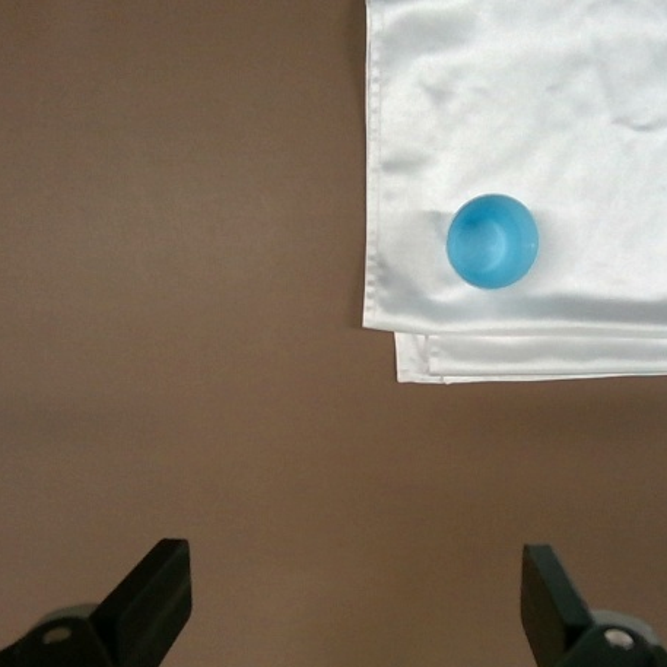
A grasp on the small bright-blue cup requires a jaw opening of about 8 centimeters.
